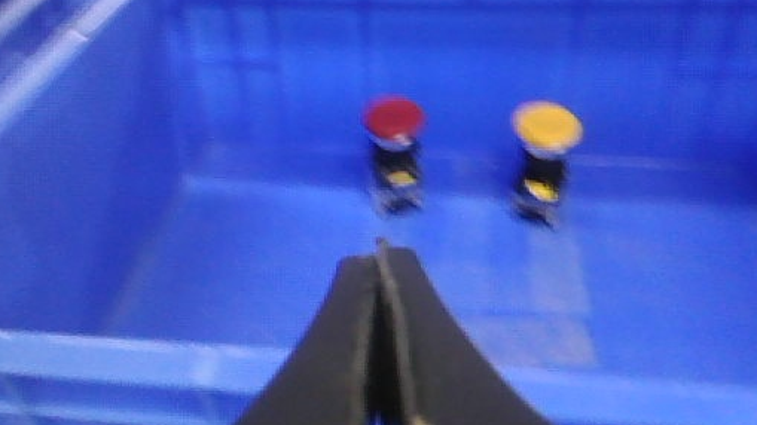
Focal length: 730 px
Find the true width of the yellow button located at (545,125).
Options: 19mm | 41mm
41mm
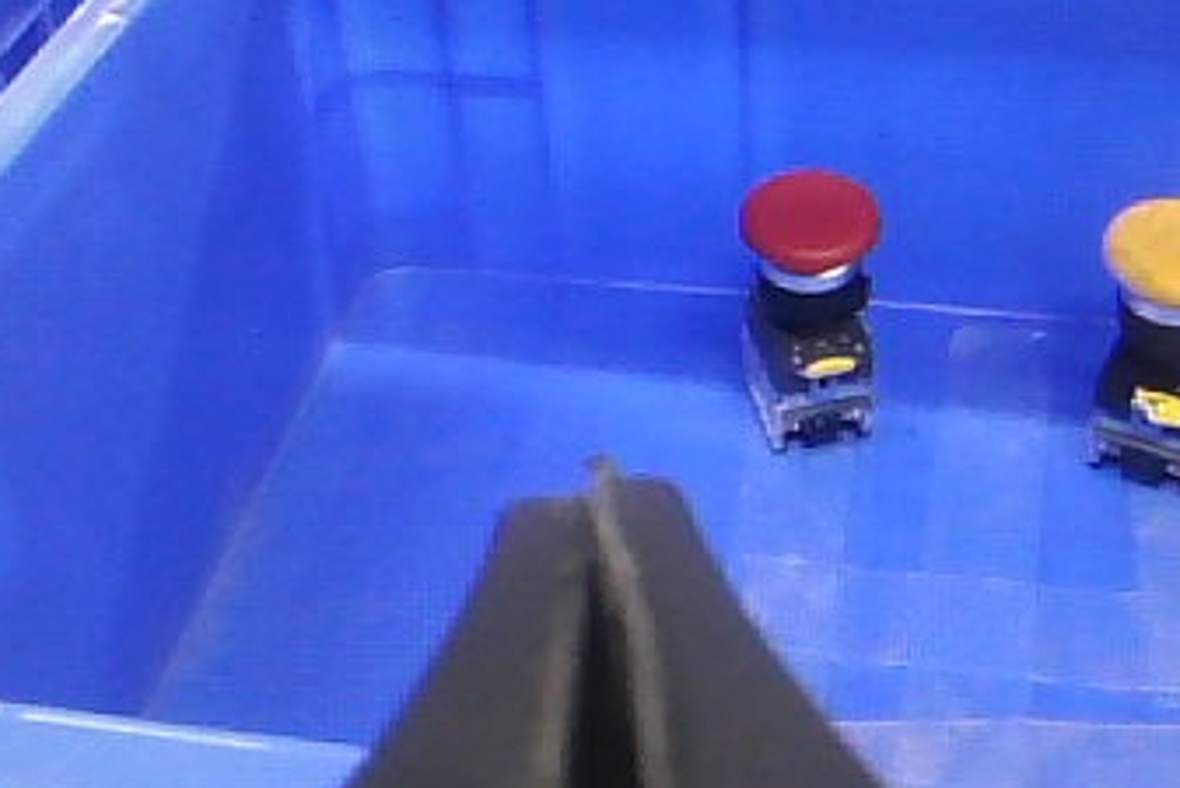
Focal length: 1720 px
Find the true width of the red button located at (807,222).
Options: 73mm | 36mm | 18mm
36mm
